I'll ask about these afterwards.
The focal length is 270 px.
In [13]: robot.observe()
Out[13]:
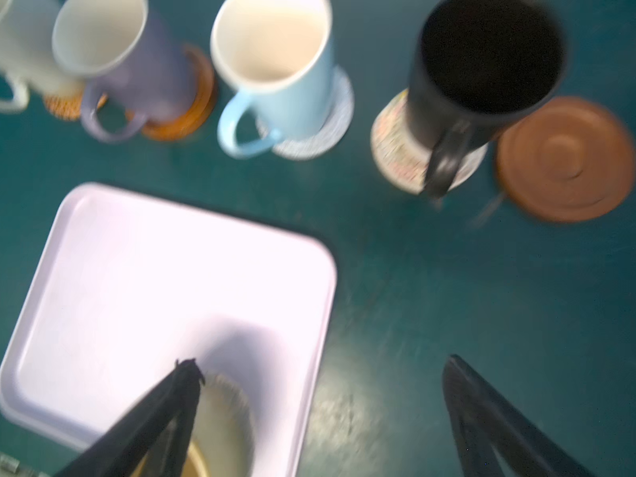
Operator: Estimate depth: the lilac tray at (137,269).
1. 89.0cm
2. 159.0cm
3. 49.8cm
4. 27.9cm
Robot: 4
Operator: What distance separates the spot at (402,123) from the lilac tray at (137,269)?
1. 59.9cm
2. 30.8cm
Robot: 2
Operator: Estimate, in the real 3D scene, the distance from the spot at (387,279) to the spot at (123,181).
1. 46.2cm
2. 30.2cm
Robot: 2
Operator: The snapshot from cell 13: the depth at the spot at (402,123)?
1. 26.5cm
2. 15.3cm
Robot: 1
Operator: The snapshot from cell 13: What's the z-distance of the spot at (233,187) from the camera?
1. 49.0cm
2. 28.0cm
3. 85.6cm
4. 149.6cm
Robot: 2
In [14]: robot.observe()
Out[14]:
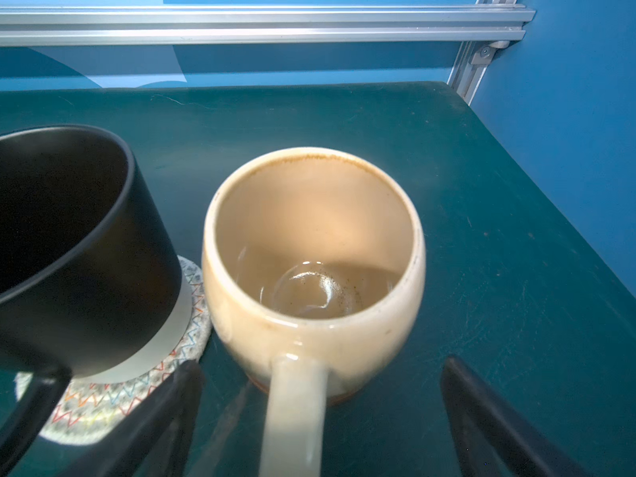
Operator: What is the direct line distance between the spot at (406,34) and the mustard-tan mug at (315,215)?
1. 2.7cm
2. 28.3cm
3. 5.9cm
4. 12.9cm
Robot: 2
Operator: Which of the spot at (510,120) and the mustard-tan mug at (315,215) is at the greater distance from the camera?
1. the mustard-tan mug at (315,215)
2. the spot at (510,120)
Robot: 2
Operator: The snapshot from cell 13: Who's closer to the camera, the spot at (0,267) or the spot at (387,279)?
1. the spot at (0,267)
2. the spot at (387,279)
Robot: 2
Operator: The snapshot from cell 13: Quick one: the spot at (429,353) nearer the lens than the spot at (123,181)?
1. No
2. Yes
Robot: 2
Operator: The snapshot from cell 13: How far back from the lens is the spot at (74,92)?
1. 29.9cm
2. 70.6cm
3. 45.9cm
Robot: 1
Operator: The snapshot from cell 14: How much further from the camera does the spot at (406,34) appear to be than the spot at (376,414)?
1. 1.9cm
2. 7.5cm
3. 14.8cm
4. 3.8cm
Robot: 3
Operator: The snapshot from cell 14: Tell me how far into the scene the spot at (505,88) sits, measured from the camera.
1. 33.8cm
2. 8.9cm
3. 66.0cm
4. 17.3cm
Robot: 1
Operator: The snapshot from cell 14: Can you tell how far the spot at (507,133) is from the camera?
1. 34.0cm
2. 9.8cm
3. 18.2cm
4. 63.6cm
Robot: 1
